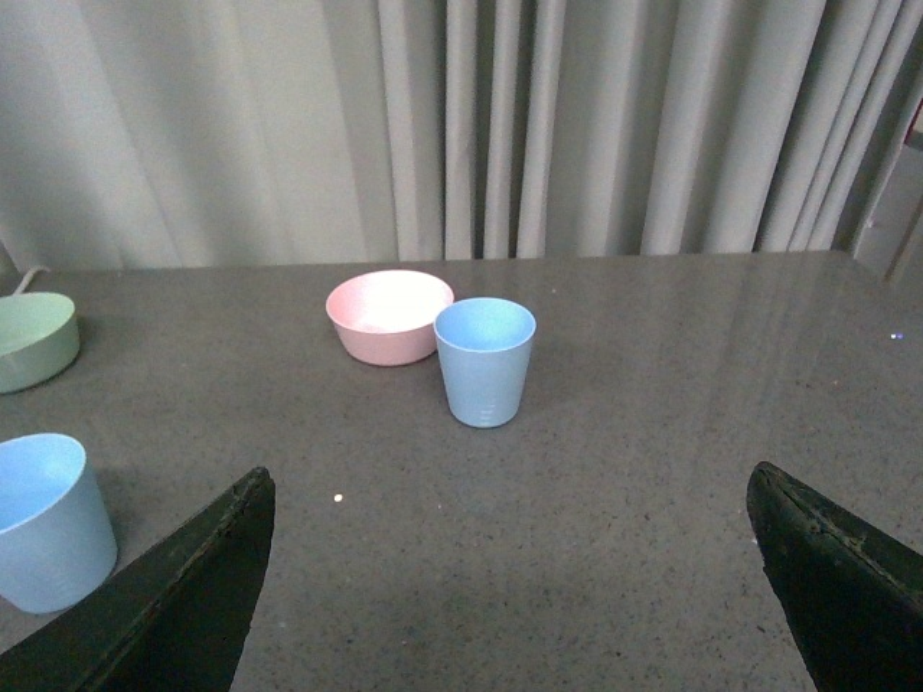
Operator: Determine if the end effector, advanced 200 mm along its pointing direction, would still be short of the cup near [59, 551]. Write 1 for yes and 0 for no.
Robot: 0
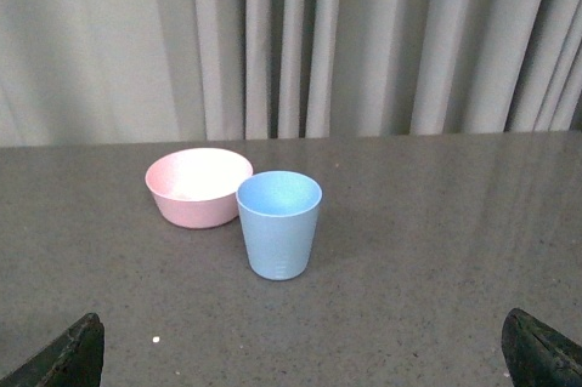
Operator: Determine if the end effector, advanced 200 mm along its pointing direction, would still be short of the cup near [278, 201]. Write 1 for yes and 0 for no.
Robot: 1
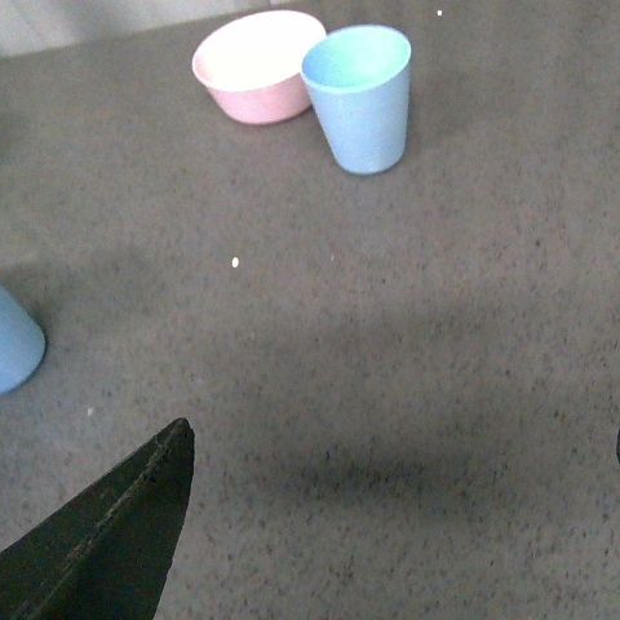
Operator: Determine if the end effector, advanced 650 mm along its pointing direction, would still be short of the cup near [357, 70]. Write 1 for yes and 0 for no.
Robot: 0
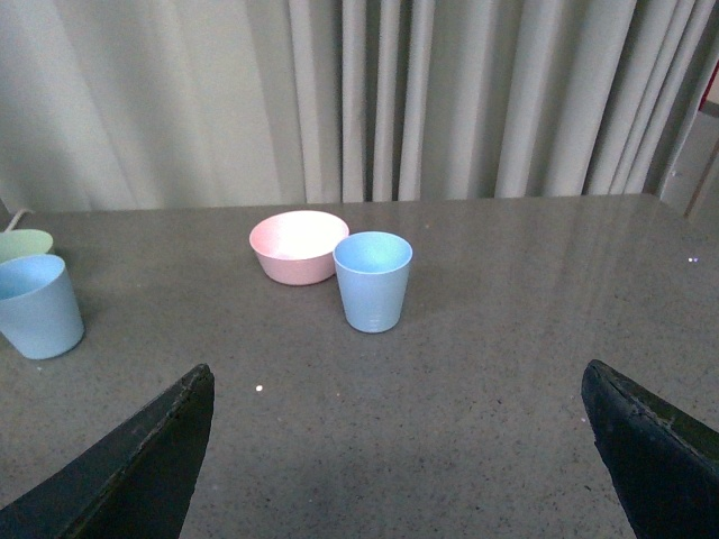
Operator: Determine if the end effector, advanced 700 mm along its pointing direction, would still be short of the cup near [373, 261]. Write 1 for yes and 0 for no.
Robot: 0
